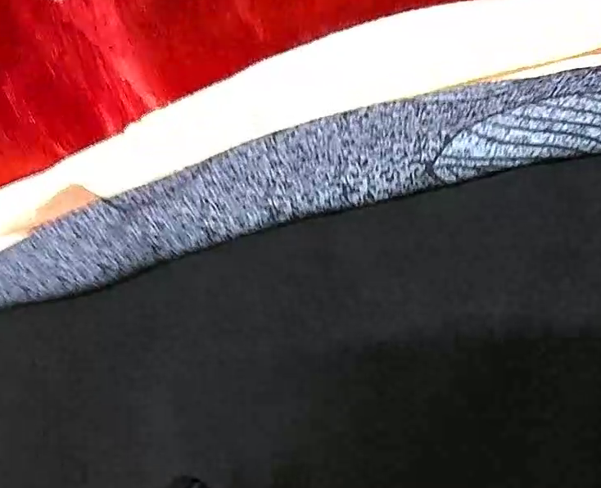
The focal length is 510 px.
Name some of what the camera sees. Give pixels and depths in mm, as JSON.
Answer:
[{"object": "dark folded pants", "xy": [457, 414], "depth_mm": 127}]

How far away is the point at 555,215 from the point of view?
14.2cm

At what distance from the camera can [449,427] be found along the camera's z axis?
0.126m

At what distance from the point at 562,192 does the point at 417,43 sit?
0.285 feet

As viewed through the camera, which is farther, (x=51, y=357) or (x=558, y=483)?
(x=51, y=357)

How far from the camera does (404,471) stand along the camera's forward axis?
0.409ft

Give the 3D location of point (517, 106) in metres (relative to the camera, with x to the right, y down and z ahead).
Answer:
(0.066, -0.047, 0.146)

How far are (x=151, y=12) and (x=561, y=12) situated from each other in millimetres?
165

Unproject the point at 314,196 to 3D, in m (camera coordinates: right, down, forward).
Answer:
(0.005, -0.017, 0.181)

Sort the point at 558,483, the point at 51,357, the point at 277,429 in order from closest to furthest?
1. the point at 558,483
2. the point at 277,429
3. the point at 51,357

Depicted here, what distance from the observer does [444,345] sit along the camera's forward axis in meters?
0.139

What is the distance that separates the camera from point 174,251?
0.680 feet

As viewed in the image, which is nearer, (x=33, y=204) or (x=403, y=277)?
(x=403, y=277)

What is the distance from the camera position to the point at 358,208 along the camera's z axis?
0.577 ft

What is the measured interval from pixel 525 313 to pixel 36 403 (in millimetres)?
211

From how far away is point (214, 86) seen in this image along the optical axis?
8.65 inches

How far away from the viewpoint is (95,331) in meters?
0.209

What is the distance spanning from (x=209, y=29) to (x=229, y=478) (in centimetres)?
17.5
